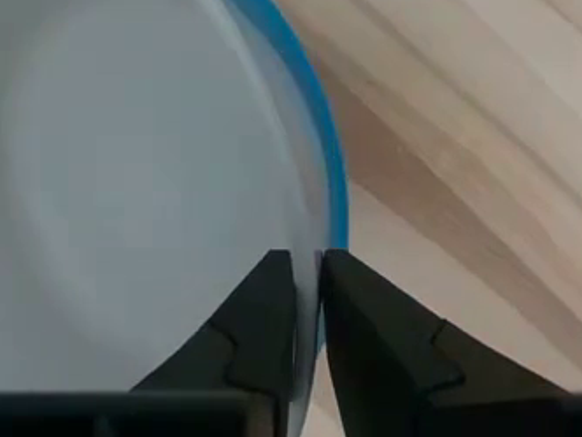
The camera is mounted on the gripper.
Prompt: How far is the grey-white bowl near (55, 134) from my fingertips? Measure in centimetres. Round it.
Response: roughly 10 centimeters

